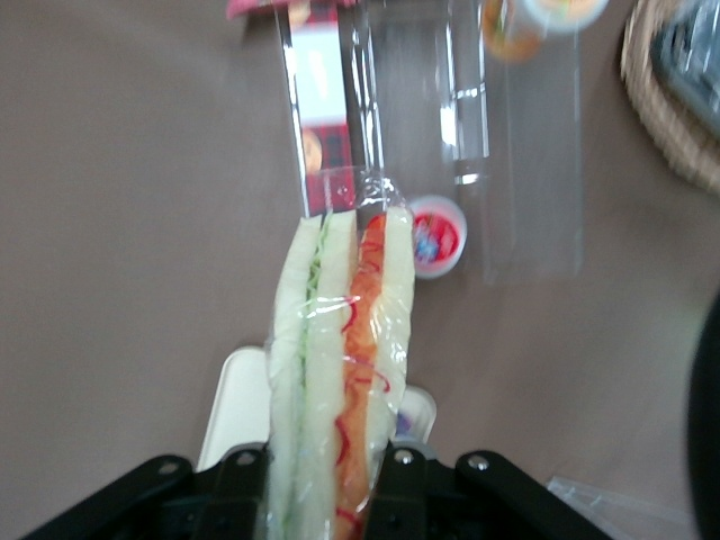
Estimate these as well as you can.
What distance separates the sandwich located at column 341, row 349 from the camera?
(1) 6.4 centimeters
(2) 3.1 centimeters
(3) 26.6 centimeters
(4) 13.0 centimeters
=> (4) 13.0 centimeters
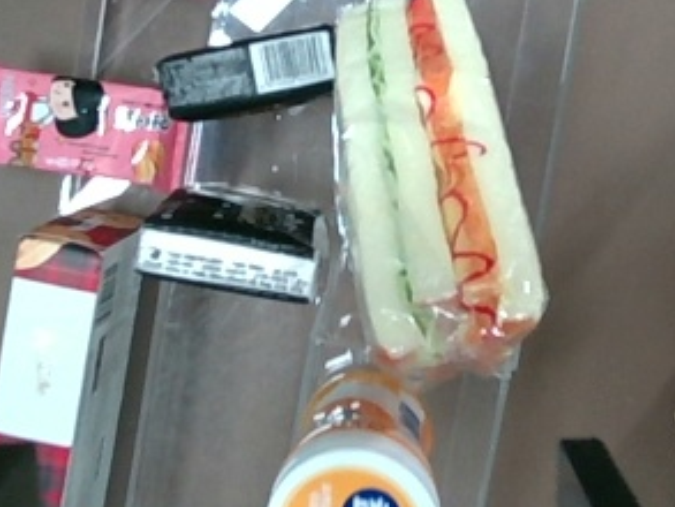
What distance separates the sandwich located at column 438, row 171 from the camera?
(1) 8.5 centimeters
(2) 15.2 centimeters
(3) 49.2 centimeters
(4) 27.4 centimeters
=> (4) 27.4 centimeters
